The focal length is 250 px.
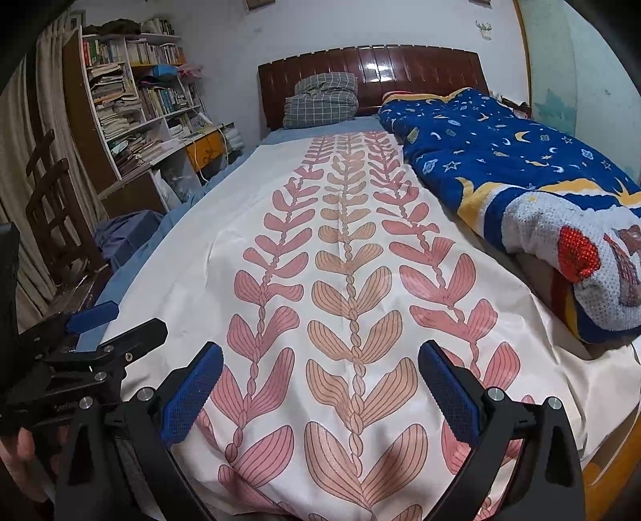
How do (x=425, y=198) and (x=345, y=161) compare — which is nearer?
(x=425, y=198)

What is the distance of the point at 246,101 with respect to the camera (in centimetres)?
157.6

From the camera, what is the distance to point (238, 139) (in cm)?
167.1

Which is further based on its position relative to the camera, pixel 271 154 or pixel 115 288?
pixel 271 154

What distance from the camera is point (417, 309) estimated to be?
0.247m

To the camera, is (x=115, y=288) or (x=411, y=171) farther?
(x=411, y=171)

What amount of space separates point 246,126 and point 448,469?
7.274 ft

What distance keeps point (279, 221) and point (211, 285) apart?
18.9 cm

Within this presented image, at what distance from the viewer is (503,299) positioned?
0.224 metres

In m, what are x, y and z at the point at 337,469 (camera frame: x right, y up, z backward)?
(0.012, -0.132, -0.130)

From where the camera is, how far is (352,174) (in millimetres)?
609

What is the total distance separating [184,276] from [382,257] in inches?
12.45

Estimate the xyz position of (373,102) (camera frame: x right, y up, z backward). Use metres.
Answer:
(0.377, 1.226, -1.420)

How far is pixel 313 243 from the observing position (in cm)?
39.6

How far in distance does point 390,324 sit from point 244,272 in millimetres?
202

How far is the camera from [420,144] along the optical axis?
558 millimetres

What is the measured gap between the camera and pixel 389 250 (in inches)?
13.39

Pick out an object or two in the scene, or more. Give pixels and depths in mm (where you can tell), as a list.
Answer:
- rolled blue starry blanket (521, 168): 350 mm
- wooden chair (52, 217)
